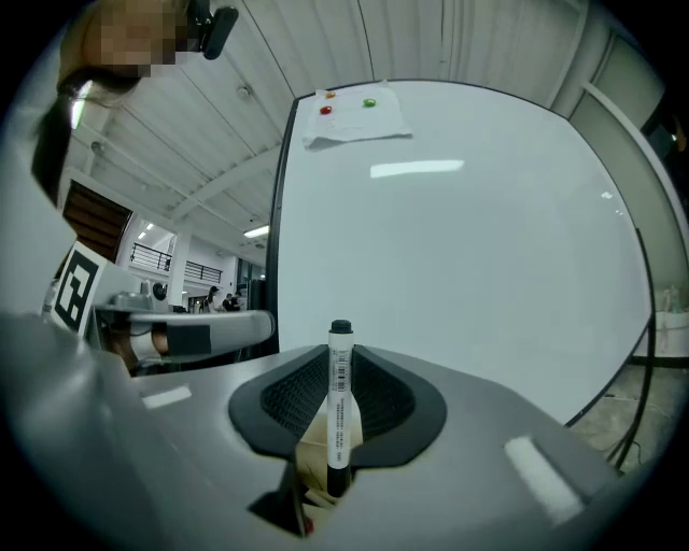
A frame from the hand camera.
(1) quick check: the spot at pixel (354,291) or the white marker @ (338,400) closer to cam?
A) the white marker @ (338,400)
B) the spot at pixel (354,291)
Solution: A)
(2) Camera-to-spot at pixel (221,237) range?
A) 611 cm
B) 284 cm
C) 417 cm
D) 193 cm
Solution: B)
(3) whats closer to the camera the spot at pixel (249,147) or the spot at pixel (309,240)
A) the spot at pixel (249,147)
B) the spot at pixel (309,240)
Solution: B)
(4) What's the camera-distance offset of the spot at pixel (236,179) beyond the spot at pixel (327,239)?
A) 40 cm
B) 73 cm
C) 133 cm
D) 22 cm
Solution: C)
